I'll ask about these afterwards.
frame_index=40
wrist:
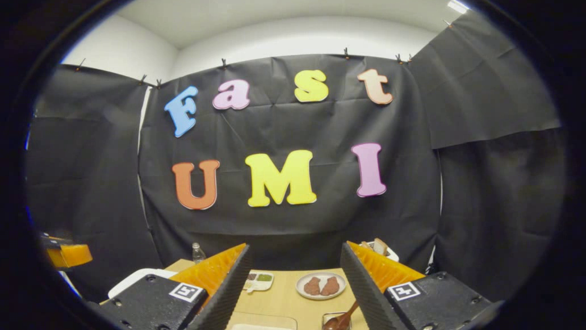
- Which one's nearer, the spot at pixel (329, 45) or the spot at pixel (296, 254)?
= spot at pixel (296, 254)
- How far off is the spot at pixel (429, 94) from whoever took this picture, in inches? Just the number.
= 34.3
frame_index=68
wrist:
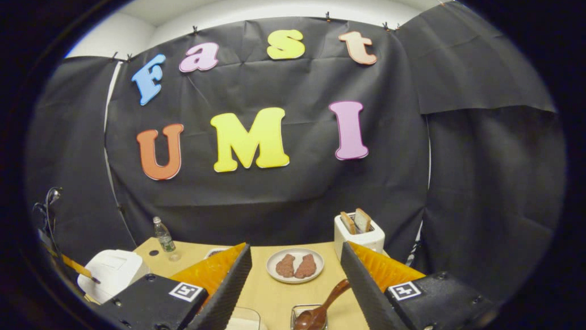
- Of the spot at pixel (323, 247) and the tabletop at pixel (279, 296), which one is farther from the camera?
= spot at pixel (323, 247)
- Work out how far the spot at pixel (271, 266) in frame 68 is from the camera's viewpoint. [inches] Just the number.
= 21.5
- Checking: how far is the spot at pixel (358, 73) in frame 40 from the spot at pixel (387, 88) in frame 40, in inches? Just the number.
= 9.2
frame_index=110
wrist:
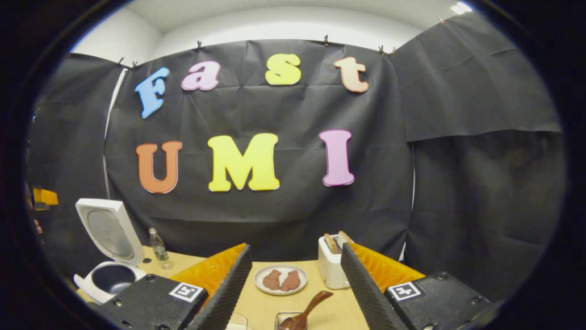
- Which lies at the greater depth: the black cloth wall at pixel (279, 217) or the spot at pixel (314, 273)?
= black cloth wall at pixel (279, 217)
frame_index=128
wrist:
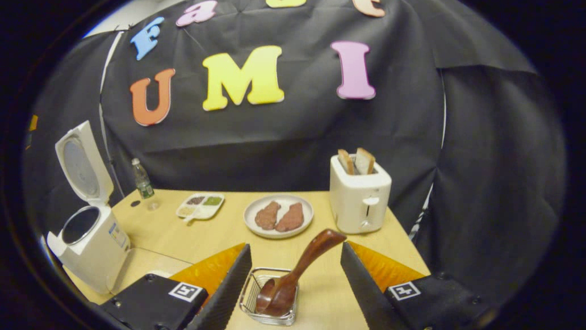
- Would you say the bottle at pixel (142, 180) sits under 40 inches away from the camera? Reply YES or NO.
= YES.
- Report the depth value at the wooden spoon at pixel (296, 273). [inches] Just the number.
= 7.7
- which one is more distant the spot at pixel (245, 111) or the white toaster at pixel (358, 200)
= spot at pixel (245, 111)
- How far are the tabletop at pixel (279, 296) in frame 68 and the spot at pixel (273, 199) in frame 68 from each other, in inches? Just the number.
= 19.6
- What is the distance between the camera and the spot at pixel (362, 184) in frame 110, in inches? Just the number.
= 35.9
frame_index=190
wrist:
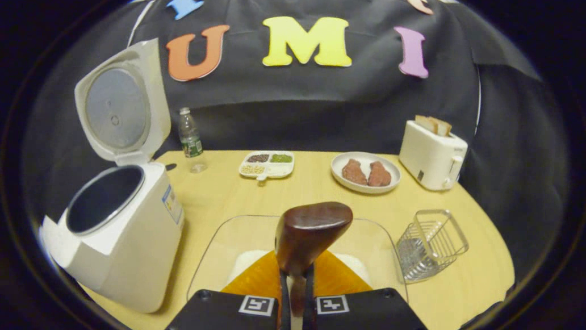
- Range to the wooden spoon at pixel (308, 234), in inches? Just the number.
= 2.7
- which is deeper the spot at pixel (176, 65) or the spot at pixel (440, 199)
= spot at pixel (176, 65)
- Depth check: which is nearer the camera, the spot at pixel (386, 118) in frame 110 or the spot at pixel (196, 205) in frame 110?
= spot at pixel (196, 205) in frame 110
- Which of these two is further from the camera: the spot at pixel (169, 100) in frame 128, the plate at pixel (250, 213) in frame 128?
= spot at pixel (169, 100) in frame 128
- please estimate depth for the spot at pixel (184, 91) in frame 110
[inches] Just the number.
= 33.1
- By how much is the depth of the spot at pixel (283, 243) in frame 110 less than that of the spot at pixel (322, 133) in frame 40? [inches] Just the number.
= 5.6
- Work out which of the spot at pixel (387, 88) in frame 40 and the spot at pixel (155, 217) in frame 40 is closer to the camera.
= spot at pixel (155, 217) in frame 40
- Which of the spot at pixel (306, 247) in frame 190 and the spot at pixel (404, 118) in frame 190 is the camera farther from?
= spot at pixel (404, 118) in frame 190
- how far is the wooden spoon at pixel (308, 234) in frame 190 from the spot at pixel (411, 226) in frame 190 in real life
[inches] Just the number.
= 9.9
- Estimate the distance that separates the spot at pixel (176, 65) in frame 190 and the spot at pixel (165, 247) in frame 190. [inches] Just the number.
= 32.2
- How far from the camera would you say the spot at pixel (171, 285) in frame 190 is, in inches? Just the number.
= 7.1
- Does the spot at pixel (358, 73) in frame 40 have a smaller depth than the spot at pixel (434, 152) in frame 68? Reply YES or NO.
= NO.
